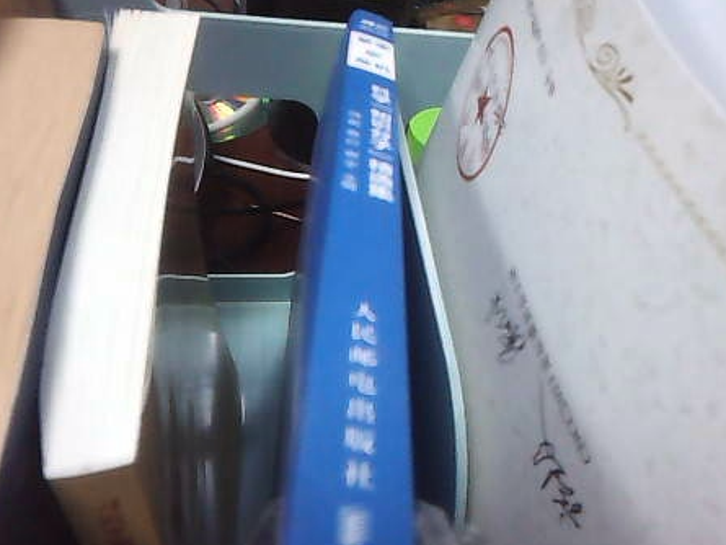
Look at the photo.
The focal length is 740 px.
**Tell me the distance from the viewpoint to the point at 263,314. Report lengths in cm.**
43.3

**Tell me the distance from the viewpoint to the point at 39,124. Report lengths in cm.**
15.3

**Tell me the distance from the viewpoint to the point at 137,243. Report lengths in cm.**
14.3

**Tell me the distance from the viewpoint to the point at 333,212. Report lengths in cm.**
13.6

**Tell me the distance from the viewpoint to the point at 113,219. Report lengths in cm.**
14.7

